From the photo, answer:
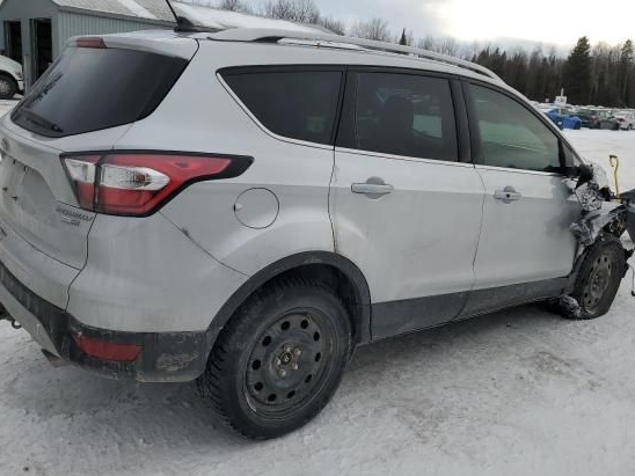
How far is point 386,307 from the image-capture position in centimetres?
320

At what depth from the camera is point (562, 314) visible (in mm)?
4803

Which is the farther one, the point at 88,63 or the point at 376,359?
the point at 376,359

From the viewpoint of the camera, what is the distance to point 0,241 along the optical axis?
2.95 meters

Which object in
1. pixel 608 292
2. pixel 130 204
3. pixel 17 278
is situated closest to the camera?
pixel 130 204

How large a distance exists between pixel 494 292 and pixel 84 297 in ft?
8.24

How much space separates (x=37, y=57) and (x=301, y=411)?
2888 centimetres

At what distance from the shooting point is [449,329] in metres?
4.44

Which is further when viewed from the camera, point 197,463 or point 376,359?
point 376,359

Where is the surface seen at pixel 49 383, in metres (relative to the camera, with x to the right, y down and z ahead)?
(-1.45, 0.79, 3.29)

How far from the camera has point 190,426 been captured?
3.03m

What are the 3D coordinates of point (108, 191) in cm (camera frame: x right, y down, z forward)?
(-79, -18, 229)

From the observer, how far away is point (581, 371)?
3891mm

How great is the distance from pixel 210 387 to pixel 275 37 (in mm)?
1665

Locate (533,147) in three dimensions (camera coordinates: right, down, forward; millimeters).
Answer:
(1469, -615, 4078)

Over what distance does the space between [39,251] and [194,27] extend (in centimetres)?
137

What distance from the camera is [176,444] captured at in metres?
2.89

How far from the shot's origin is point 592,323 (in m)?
4.72

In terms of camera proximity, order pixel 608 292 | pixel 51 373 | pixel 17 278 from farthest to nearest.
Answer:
pixel 608 292, pixel 51 373, pixel 17 278

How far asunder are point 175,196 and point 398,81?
4.96 feet

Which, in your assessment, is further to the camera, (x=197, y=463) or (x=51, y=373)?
(x=51, y=373)

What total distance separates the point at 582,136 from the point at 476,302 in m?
26.8

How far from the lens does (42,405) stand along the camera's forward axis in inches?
121
